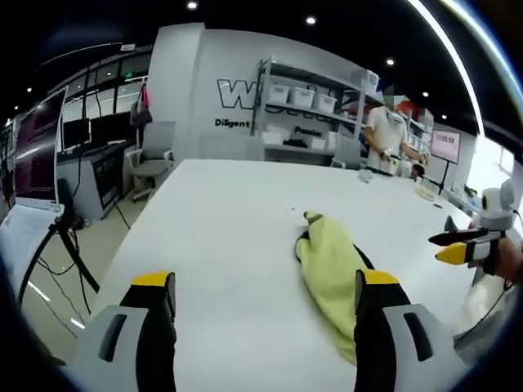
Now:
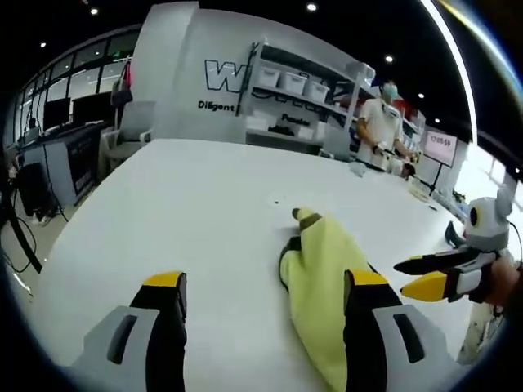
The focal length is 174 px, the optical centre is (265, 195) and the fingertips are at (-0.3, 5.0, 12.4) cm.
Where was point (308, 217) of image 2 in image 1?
[313, 217]
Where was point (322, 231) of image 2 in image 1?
[323, 225]
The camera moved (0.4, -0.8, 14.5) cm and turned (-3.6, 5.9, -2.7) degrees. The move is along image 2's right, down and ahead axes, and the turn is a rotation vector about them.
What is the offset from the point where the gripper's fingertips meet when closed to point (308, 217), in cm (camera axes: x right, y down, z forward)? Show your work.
Match in image 1: (313, 217)
Lens distortion: too large to triangulate
Depth by eye ≈ 27.8 cm
Right of the camera ≈ 7.1 cm
Down from the camera ≈ 3.6 cm
From the fingertips = (right, down, depth) - fingertips = (7.1, 3.6, 27.8) - (-0.3, 5.0, 12.4) = (7.4, -1.4, 15.4) cm
Between the fingers? no
